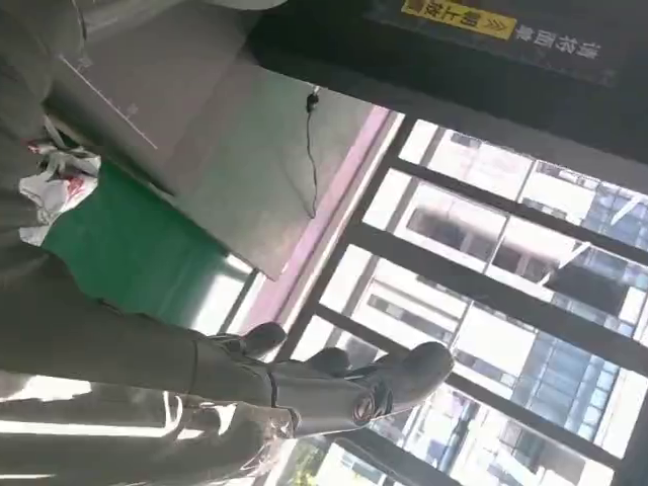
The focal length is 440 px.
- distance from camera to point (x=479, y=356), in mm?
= 2755
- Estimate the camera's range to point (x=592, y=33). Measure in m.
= 0.318
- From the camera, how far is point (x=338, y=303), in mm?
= 3060
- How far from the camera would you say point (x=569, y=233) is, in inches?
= 115.8
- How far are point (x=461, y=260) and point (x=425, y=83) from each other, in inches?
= 111.1
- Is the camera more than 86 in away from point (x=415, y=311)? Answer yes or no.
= Yes.
